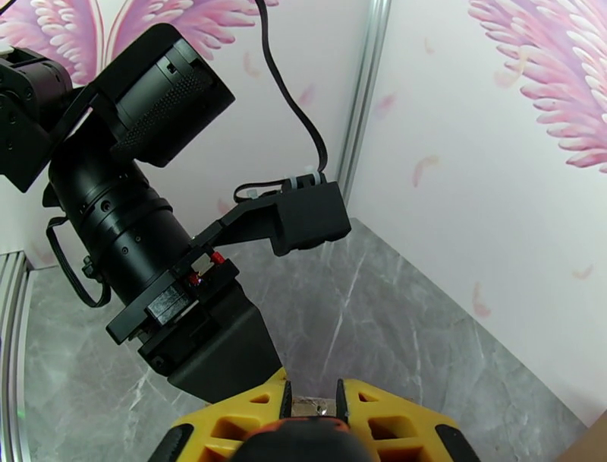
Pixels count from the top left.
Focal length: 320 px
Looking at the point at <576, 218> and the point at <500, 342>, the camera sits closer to the point at <576, 218>.
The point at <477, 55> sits 42.0 cm from the camera.
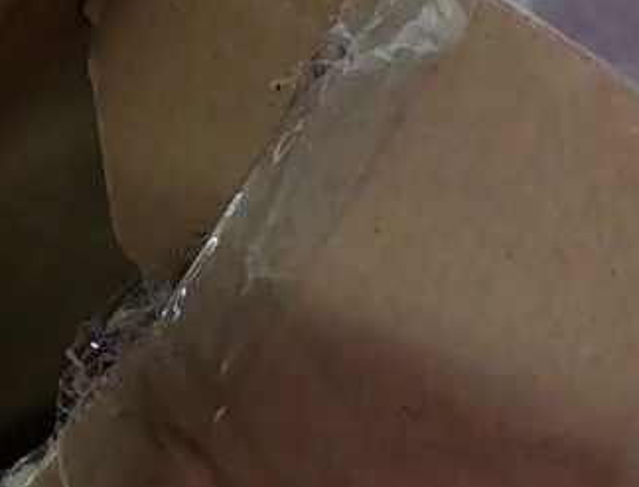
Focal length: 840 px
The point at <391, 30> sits 8.9 cm from the camera.
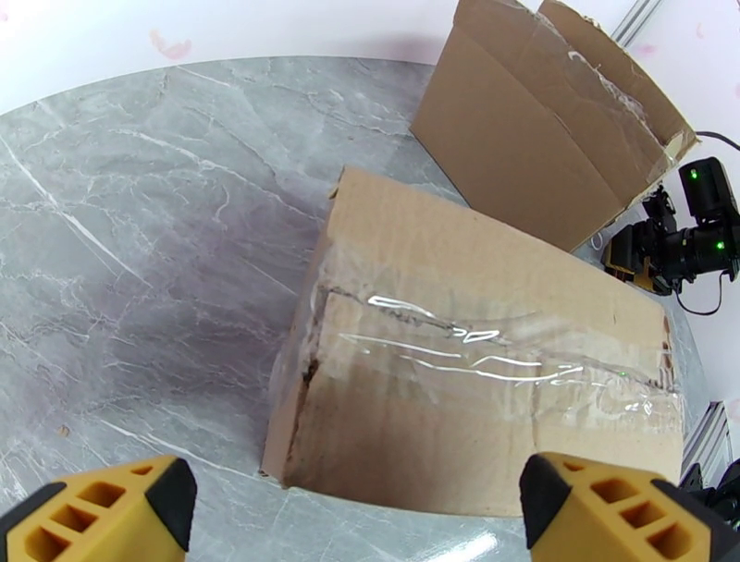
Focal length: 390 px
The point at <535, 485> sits 8.3 cm from the camera.
